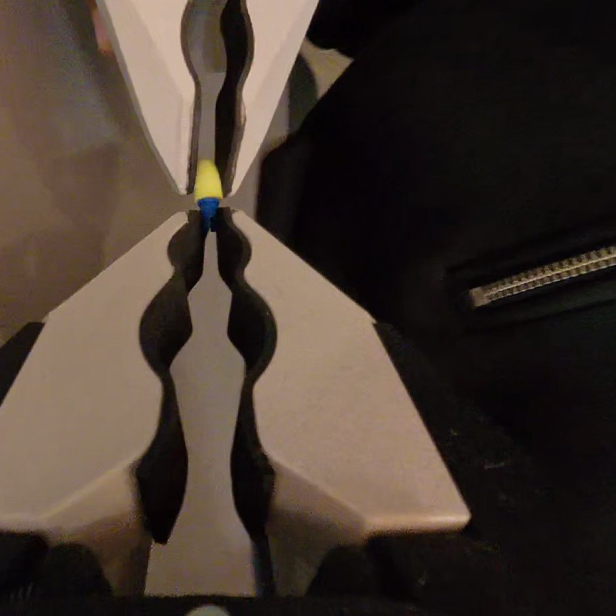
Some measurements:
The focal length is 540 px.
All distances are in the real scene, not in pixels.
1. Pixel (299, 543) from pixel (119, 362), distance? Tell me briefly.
approx 3.8cm
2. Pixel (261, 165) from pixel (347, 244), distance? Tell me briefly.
approx 7.6cm
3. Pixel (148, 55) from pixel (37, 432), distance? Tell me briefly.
approx 9.6cm
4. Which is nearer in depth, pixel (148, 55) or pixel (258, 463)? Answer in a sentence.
That would be pixel (258, 463).
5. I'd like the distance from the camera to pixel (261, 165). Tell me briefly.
28.9cm, roughly.
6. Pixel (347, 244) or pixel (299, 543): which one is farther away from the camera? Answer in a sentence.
That's pixel (347, 244).
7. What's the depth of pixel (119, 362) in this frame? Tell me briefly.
Maybe 8.4cm.
